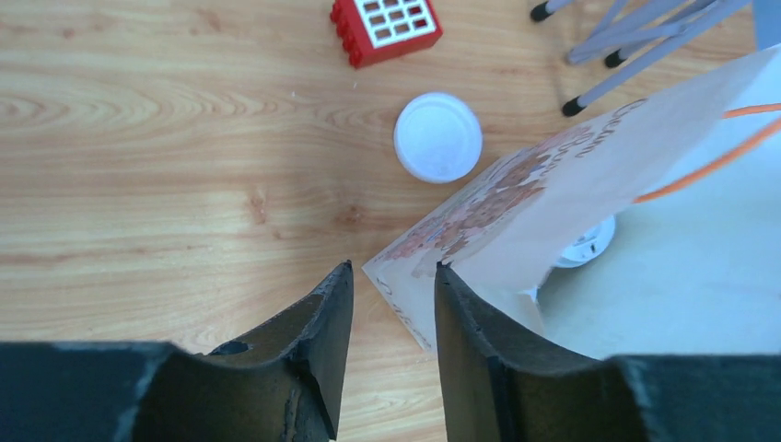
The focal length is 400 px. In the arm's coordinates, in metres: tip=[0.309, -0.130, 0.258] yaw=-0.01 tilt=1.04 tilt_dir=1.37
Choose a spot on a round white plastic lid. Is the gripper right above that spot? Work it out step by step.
Round white plastic lid: pixel (598, 239)
Going straight down, the gripper lands at: (312, 270)
Offset right in the picture ≈ 0.229 m
Offset up in the picture ≈ 0.029 m
Picture right, in the arm's axes = (cos(yaw), sin(yaw)) = (cos(-0.01), sin(-0.01)) = (1.000, -0.010)
Picture up, in the arm's axes = (-sin(yaw), cos(yaw)) = (0.010, 1.000)
Move = offset right · picture right + offset up · picture up = 0.229 · (1.000, -0.010) + 0.029 · (0.010, 1.000) = (0.229, 0.027) m
Goal = tip + move = (0.309, -0.130) + (0.229, 0.027) = (0.538, -0.103) m
Distance to move = √(0.229² + 0.027²) = 0.231 m
Lined up (within 0.02 m)? 0.231 ≥ 0.02, so no
